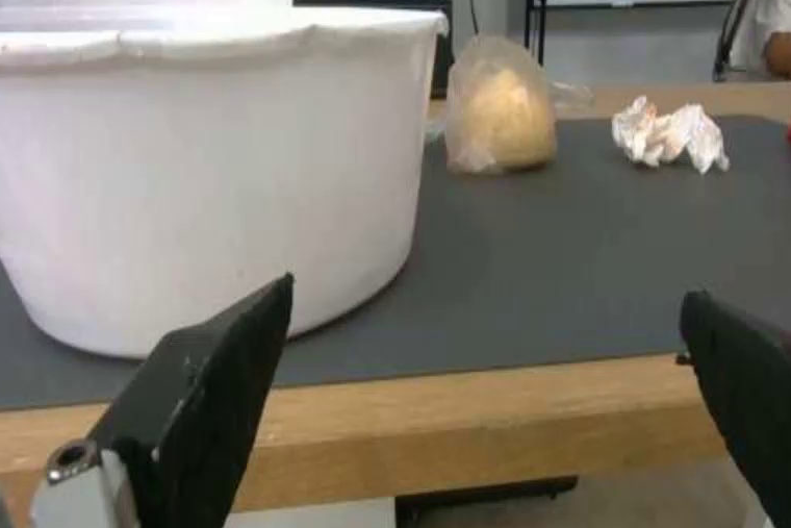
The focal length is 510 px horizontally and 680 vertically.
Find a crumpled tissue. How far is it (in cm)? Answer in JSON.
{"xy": [670, 133], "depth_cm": 42.1}
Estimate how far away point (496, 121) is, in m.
0.386
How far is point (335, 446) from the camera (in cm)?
17.8
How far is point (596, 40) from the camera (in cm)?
299.1
